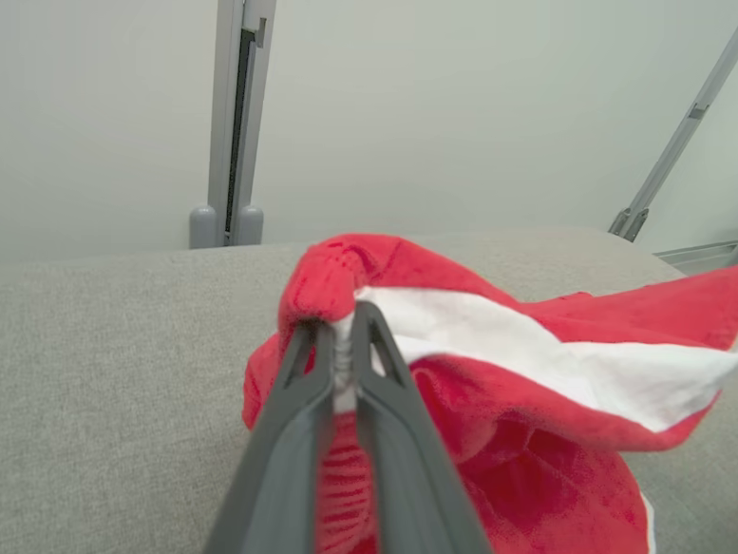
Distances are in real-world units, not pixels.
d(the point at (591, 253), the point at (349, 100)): 39 cm
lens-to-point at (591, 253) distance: 57 cm
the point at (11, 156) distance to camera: 52 cm
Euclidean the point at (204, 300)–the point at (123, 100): 36 cm
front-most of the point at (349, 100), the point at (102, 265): the point at (102, 265)
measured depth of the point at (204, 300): 33 cm
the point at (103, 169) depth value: 58 cm
